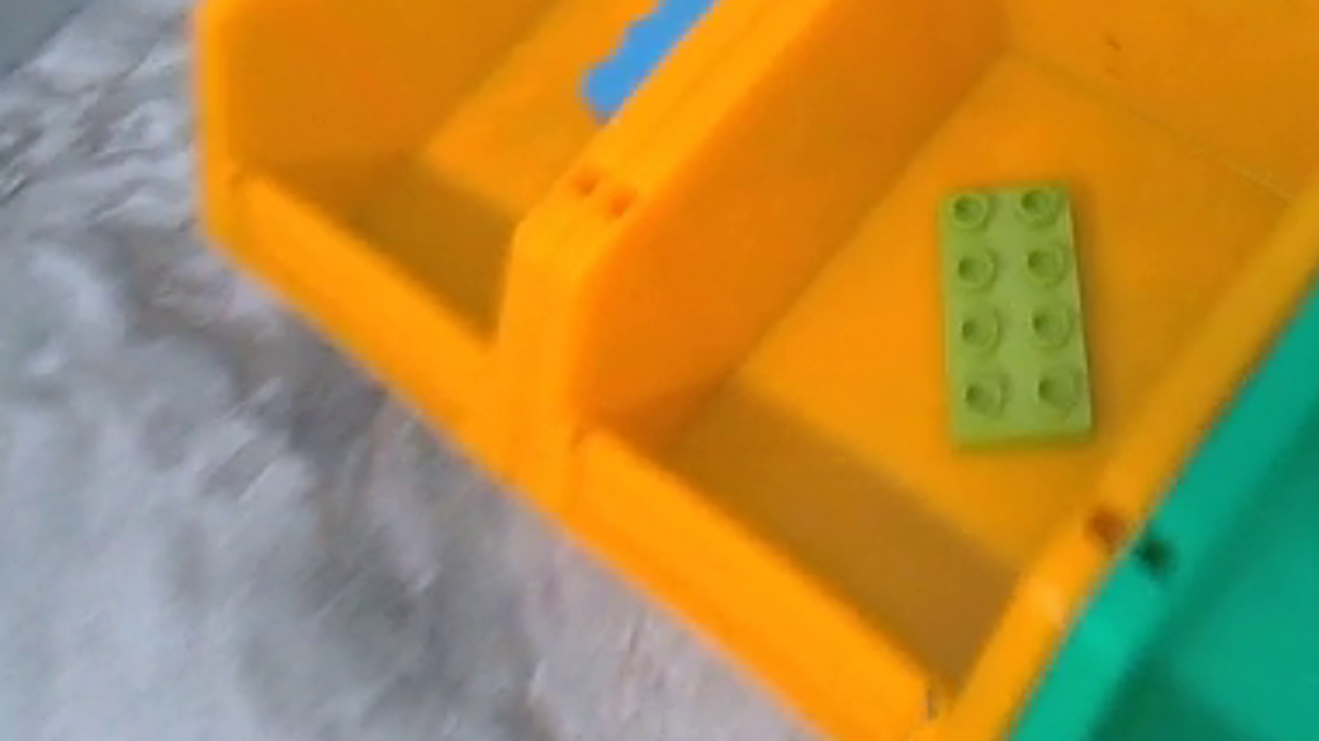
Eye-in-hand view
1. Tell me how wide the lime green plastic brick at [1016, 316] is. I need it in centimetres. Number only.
3.2
